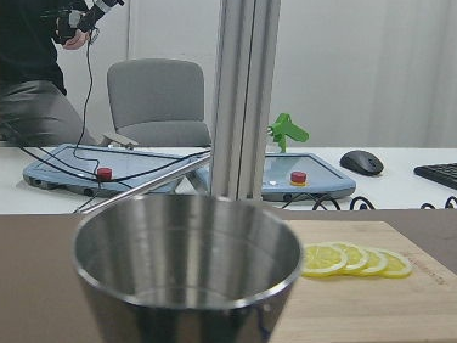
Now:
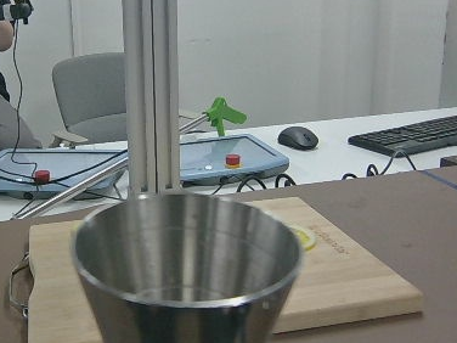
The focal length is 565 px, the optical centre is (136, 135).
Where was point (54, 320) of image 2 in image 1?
hidden
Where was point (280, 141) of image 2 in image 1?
[342, 164]
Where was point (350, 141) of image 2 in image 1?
[417, 172]
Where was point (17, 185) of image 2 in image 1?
[78, 180]
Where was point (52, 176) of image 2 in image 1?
[114, 175]
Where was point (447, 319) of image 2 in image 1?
out of view
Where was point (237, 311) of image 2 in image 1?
on the gripper
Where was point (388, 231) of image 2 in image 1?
out of view
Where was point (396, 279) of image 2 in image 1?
out of view
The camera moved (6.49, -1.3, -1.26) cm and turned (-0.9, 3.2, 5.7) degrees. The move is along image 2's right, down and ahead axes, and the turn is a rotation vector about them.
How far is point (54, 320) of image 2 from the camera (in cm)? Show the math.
In image 1: hidden, so can't triangulate
Depth by eye ≈ 45.9 cm
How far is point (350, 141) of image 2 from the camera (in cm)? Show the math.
In image 1: (417, 172)
Lens distortion: small
With the camera's turn undone = (417, 172) rotated by (0.9, -3.2, -5.7) degrees = (380, 136)
Shift in x = 380 - 350 = 30 px
Pixels from centre = 380 - 136 = 244 px
Depth = (focal length * move right - pixels from centre * move ahead) / shift = (565 * 6.49 - 244 * (-1.26)) / 30 = (3666.85 - (-307.44)) / 30 = 3974.29 / 30 = 132.5 cm
